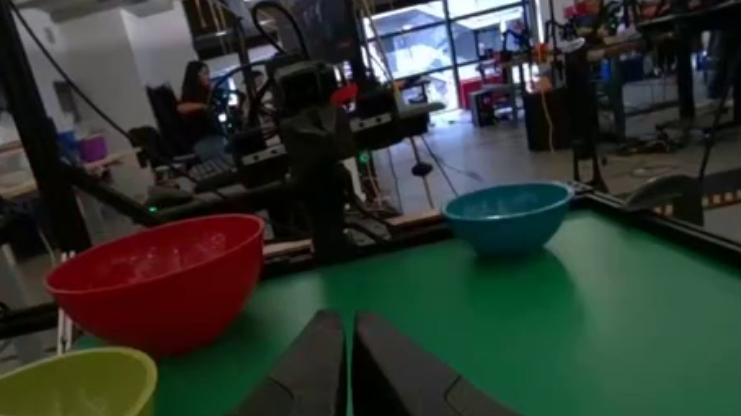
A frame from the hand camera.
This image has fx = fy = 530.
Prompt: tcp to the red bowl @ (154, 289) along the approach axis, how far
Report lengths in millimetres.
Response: 363 mm ahead.

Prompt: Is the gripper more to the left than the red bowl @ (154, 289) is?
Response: nope

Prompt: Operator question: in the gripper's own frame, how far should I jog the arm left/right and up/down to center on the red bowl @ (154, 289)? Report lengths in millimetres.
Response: It's 147 mm to the left and 166 mm down.

